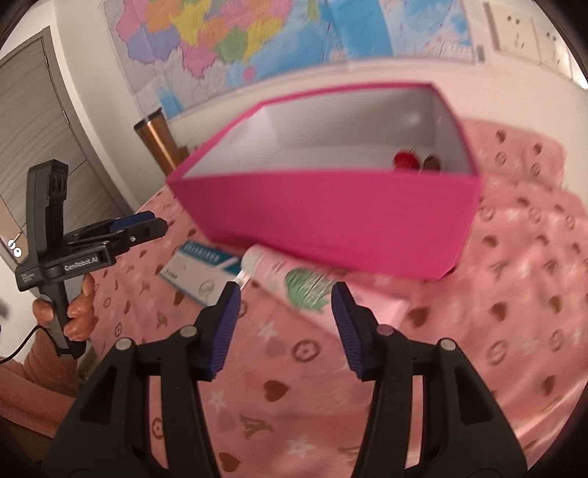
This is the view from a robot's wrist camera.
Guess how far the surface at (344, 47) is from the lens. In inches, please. I'd estimate 10.1 inches.
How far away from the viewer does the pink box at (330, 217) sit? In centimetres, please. Roughly 16.0 centimetres from the viewpoint.
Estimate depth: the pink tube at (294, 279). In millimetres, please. 180 millimetres, roughly.
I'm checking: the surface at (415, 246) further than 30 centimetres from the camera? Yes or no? no
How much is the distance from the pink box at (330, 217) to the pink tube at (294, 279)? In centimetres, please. Roughly 5.9 centimetres.
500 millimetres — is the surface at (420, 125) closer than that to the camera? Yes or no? yes
